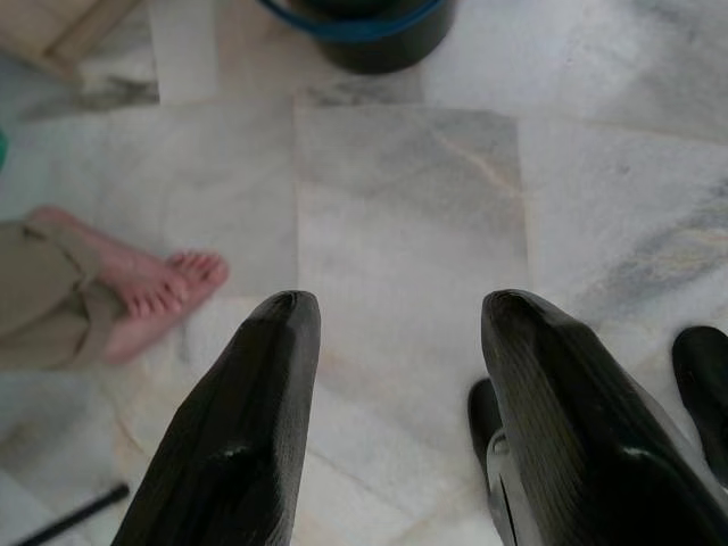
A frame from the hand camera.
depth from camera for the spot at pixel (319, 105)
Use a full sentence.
The range from the camera to the spot at pixel (319, 105) is 71 centimeters.
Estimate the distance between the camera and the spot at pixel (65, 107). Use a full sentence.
Relative to the camera, the spot at pixel (65, 107) sits at a depth of 85 centimeters.
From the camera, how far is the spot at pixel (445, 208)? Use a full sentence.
The distance from the camera to the spot at pixel (445, 208) comes out to 66 centimeters.
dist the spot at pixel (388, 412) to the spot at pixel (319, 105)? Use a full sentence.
The vector from the spot at pixel (388, 412) to the spot at pixel (319, 105) has a length of 47 centimeters.
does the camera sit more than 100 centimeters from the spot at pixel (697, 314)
No
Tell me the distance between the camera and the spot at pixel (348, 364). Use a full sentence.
The scene depth at the spot at pixel (348, 364) is 66 centimeters.
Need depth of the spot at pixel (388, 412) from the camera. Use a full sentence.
The spot at pixel (388, 412) lies at roughly 64 centimeters from the camera.
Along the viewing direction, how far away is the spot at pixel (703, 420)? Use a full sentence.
Along the camera's viewing axis, the spot at pixel (703, 420) is 57 centimeters out.
